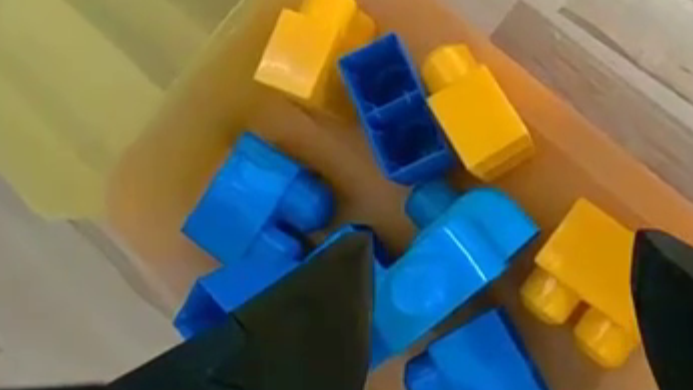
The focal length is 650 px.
Prompt: From the camera, how far is the surface at x=293, y=57?
Response: approximately 31.4 centimetres

Prompt: Compute the depth of the surface at x=207, y=187 in camera coordinates.
Response: approximately 39.4 centimetres

Prompt: Tell me the distance from the viewpoint to the surface at x=91, y=249.
Response: approximately 42.2 centimetres

Prompt: I want to know how far the surface at x=99, y=27 is from the camera.
Response: approximately 43.5 centimetres

Prompt: What's the camera's distance to the surface at x=563, y=123?
Response: approximately 32.7 centimetres

Prompt: How far does the camera sit from the surface at x=5, y=37?
Response: approximately 45.8 centimetres

Prompt: Give me the range from the camera to the surface at x=347, y=109.
Response: approximately 35.2 centimetres

